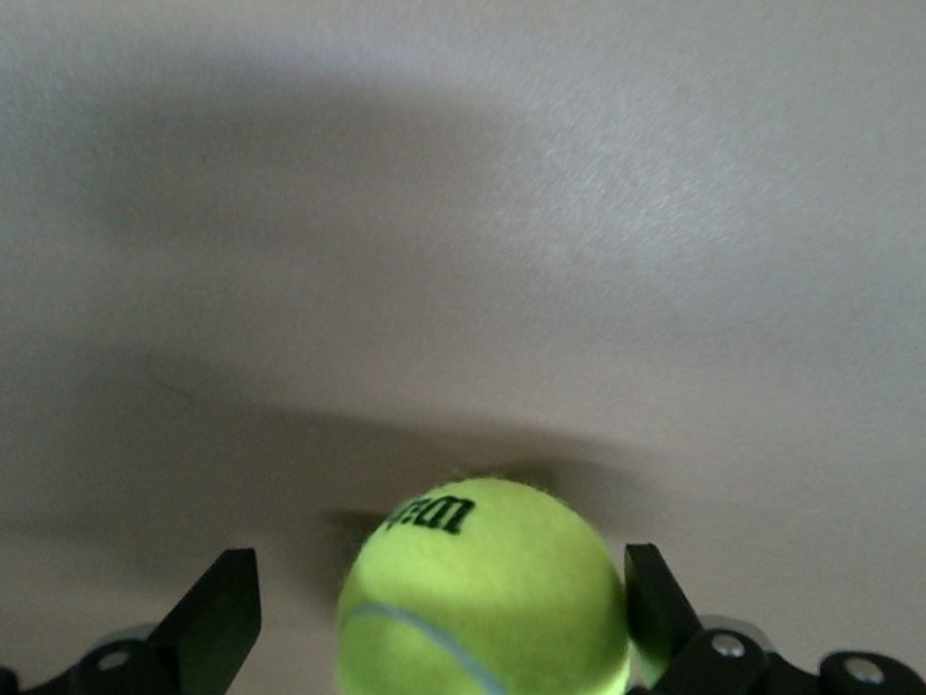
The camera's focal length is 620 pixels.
Can you see if the ball at (483, 601) is left of the fingertips? Write 1 for yes and 0 for no.
0
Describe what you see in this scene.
A bright yellow-green tennis ball rests on a plain, pale greyish surface between two black gripper fingers. The right finger is up against the ball, while there is a gap between the ball and the left finger. Soft shadows fall across the surface behind them.
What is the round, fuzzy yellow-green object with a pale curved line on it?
A tennis ball.
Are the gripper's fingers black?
Yes, they are black.
